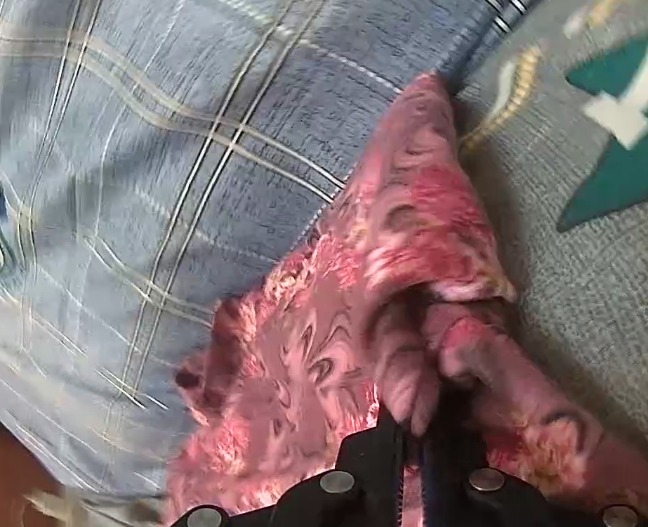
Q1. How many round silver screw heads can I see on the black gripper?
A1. four

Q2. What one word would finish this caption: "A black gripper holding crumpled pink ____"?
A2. fabric

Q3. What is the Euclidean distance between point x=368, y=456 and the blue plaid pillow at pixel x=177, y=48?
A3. 0.247 m

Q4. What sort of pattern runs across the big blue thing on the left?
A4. plaid lines

